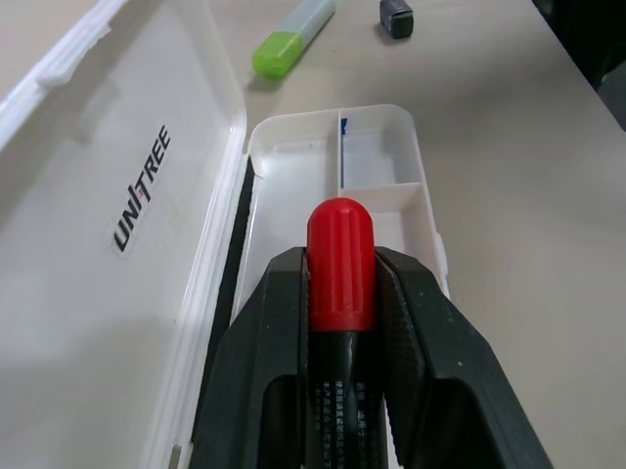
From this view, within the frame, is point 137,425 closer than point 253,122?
Yes

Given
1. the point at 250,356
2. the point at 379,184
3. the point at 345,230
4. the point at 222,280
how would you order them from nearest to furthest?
the point at 250,356
the point at 345,230
the point at 222,280
the point at 379,184

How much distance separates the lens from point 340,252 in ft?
0.29

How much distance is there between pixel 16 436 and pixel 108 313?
3.3cm

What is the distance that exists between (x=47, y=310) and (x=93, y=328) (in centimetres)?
1.4

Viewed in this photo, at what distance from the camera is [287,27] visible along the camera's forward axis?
264mm

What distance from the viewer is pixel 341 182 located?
0.576 feet

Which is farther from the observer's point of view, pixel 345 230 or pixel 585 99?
pixel 585 99

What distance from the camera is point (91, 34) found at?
0.290 ft

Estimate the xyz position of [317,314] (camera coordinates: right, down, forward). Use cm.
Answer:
(0.1, 1.6, 8.1)

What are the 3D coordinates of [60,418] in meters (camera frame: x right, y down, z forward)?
(-0.052, 0.037, 0.078)

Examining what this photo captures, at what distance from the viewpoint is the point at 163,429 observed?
4.17 inches

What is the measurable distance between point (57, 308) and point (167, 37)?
0.10 m

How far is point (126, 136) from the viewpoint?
0.11 meters

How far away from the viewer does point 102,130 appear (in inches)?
3.94

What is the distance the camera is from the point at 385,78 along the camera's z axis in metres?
0.24

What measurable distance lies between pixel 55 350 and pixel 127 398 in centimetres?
2.8

